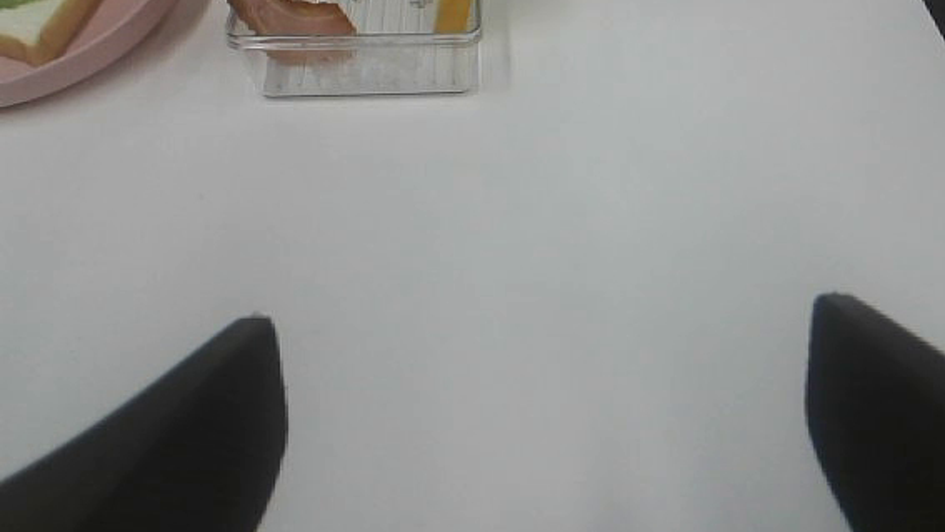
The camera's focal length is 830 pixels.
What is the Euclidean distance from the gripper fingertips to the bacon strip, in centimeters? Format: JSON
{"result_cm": 37.0}
